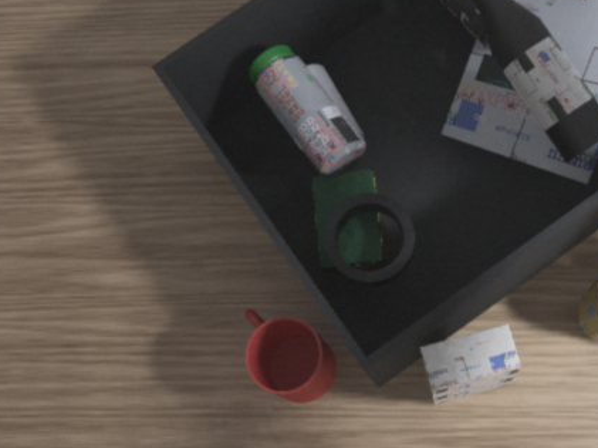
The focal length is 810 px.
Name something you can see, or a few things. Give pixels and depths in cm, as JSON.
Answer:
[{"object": "jar", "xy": [307, 111], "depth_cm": 88.7}, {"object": "bottle", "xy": [536, 64], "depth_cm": 79.7}, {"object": "box", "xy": [470, 363], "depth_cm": 74.6}, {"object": "mug", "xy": [289, 359], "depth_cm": 94.2}]

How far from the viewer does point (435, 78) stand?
1.014 metres

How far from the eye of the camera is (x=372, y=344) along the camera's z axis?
36.64 inches

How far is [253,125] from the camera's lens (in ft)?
3.406

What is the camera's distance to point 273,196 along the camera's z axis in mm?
1006

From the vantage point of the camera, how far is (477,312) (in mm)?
890

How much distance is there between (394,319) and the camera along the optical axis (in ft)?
3.067

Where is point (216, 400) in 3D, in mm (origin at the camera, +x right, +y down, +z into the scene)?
(-95, 204, 948)

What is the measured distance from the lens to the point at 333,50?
1.050m

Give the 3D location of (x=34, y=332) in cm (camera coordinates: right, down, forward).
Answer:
(-31.9, 13.1, 101.2)

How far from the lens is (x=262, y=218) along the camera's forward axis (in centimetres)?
82.1
